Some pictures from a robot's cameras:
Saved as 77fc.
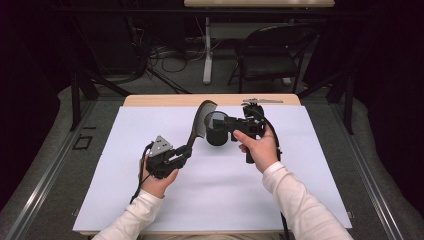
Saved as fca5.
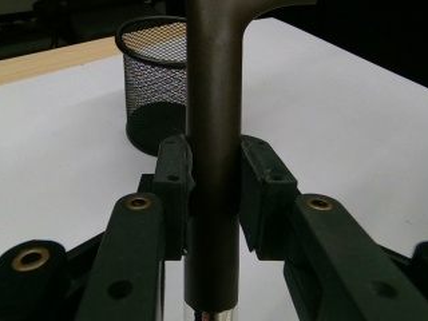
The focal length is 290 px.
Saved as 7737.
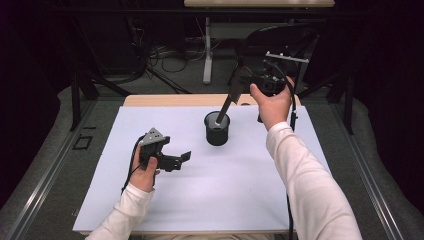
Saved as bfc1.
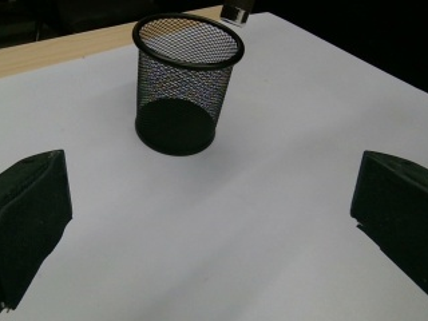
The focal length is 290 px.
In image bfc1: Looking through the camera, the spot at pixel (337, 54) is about 0.51 metres away.
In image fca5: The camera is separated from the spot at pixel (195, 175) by 0.10 metres.
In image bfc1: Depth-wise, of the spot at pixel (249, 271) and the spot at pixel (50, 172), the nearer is the spot at pixel (50, 172).
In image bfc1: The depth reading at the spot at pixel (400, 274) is 0.24 metres.
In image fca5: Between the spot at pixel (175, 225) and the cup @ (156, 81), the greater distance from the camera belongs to the cup @ (156, 81).
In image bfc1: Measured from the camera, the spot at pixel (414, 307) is 0.23 metres away.
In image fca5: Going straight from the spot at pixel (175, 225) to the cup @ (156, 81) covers 0.16 metres.
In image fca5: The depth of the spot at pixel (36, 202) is 0.22 metres.
